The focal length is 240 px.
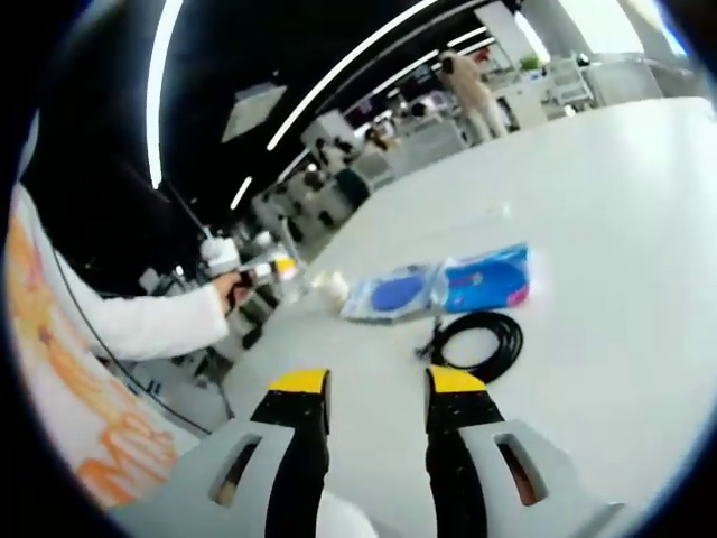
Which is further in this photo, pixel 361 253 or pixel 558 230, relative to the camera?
pixel 361 253

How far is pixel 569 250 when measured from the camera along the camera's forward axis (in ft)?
0.808

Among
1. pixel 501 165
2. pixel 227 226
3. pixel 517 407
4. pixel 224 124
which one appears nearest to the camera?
pixel 517 407

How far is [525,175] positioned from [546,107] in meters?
2.885

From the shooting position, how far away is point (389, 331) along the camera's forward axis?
371 mm

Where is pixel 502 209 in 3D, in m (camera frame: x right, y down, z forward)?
(0.264, -0.107, 0.423)

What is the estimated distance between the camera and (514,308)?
254mm

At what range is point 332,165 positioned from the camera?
348.6 cm

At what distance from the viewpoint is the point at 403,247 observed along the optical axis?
0.561m

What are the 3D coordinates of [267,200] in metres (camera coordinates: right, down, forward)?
(-2.169, -1.283, 4.481)

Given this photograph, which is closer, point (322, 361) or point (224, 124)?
point (322, 361)

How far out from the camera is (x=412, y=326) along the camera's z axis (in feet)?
1.136

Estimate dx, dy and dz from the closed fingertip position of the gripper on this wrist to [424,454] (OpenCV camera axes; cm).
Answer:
(4.2, 14.2, 5.3)

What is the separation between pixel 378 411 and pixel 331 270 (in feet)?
1.734

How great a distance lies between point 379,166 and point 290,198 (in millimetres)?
2552

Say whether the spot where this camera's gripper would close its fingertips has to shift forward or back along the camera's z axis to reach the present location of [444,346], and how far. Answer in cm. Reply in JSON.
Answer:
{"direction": "forward", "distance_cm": 15.3}

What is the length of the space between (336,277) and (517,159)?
0.580 metres

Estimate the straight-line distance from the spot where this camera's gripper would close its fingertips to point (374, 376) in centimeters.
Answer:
21.3

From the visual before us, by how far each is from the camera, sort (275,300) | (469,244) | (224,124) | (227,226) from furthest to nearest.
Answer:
(227,226)
(224,124)
(275,300)
(469,244)

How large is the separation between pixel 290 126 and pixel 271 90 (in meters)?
1.426

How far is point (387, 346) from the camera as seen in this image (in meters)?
0.346

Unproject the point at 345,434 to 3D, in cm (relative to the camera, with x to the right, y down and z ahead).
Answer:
(-3.5, 22.8, 25.3)

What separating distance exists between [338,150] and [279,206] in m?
1.890

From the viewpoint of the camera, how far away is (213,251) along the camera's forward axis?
38.3 cm

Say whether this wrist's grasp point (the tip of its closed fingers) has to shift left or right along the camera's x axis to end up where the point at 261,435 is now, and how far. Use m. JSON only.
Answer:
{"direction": "left", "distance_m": 0.045}

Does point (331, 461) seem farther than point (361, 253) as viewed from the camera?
No

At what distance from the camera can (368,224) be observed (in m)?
0.874
